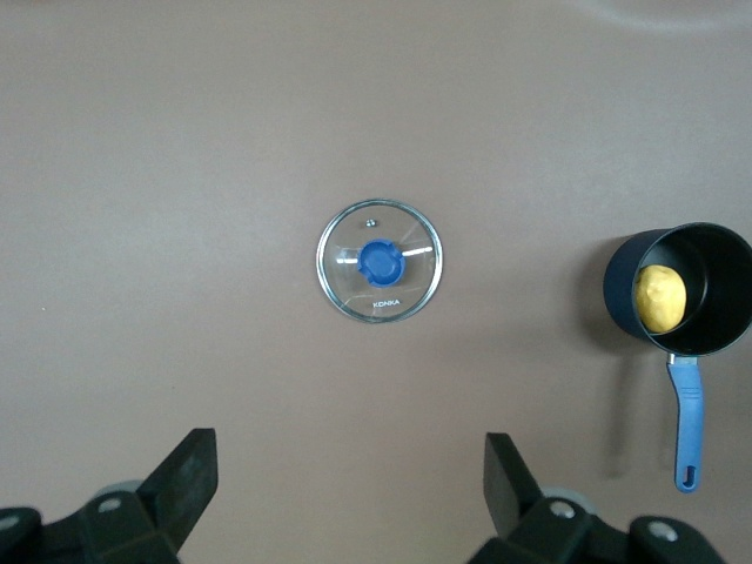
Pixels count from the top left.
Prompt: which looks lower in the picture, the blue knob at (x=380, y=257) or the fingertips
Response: The fingertips are lower in the picture.

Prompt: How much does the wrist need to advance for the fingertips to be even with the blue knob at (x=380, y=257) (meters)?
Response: 0.417 meters in the pointing direction.

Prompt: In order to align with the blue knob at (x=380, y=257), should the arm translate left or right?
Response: From what I can see, right.

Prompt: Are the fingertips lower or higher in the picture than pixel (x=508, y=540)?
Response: The fingertips are higher in the picture.

